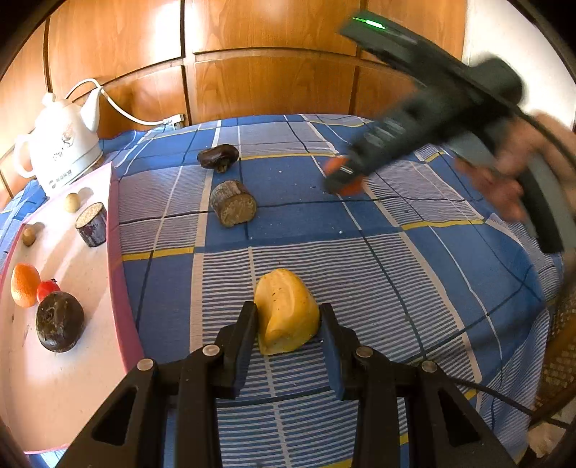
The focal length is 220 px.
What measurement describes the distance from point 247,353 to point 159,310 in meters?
0.08

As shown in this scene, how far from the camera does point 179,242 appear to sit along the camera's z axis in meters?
0.17

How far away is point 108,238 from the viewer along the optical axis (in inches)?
4.71

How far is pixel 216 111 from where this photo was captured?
1.342 feet

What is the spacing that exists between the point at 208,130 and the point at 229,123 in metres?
0.05

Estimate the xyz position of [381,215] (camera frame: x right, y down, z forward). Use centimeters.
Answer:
(9.4, -3.5, 20.2)

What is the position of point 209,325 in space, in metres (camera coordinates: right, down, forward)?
(-0.045, 0.044, 0.120)

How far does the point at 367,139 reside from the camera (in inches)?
4.23

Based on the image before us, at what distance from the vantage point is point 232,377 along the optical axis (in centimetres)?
6.5

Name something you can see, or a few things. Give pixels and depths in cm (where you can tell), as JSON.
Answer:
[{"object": "orange", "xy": [352, 187], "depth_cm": 17.2}, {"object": "dark round fruit", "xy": [217, 157], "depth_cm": 22.3}, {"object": "pink-rimmed tray", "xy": [115, 252], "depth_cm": 12.8}, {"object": "red fruit", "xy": [47, 290]}, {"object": "white kettle", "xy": [62, 144]}]

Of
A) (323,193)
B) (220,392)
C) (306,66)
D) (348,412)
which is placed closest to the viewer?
(220,392)

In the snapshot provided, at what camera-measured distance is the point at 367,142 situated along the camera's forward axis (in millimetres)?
108

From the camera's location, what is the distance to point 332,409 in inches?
3.55

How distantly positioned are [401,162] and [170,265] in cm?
34.9

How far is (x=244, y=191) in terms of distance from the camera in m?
0.17

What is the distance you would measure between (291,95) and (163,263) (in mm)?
467

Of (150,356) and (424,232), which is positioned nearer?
(150,356)

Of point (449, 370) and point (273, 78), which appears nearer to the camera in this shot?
point (449, 370)
